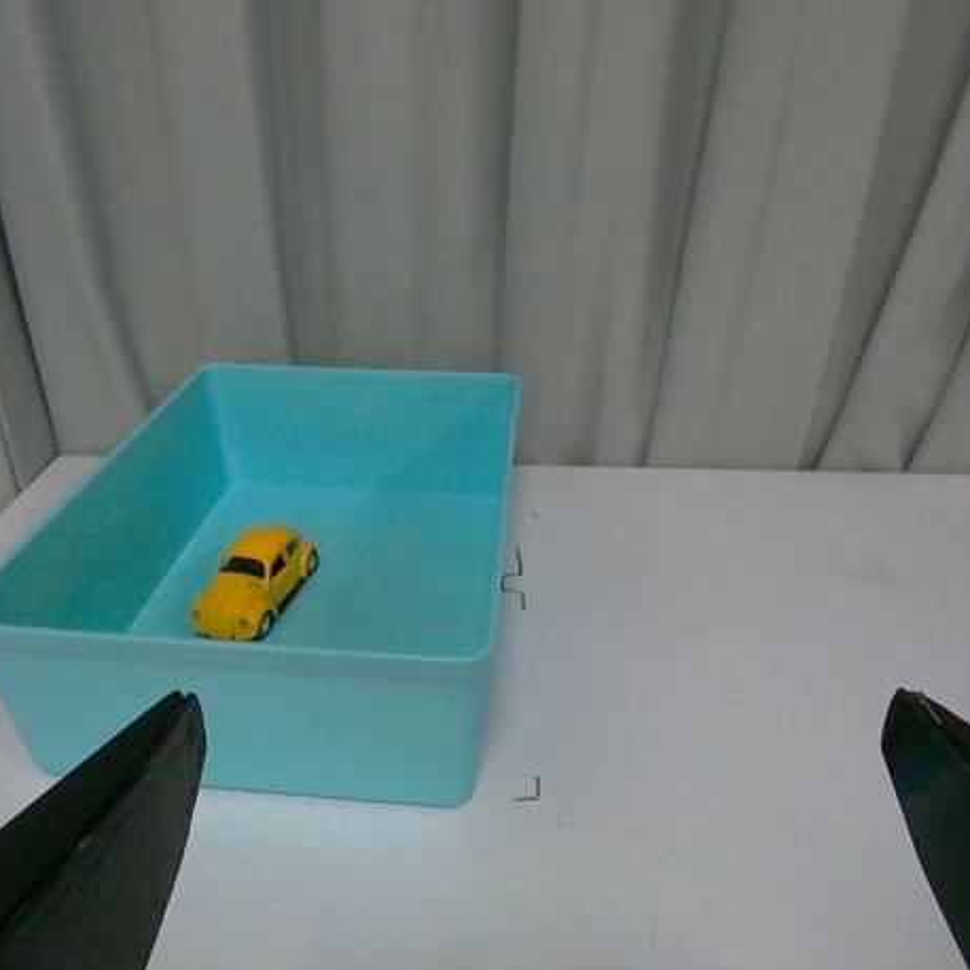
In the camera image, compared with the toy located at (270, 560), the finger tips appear lower.
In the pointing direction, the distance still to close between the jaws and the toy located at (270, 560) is 33.7 cm.
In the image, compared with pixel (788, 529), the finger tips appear lower.
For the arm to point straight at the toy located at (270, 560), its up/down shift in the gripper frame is 19.6 cm down.
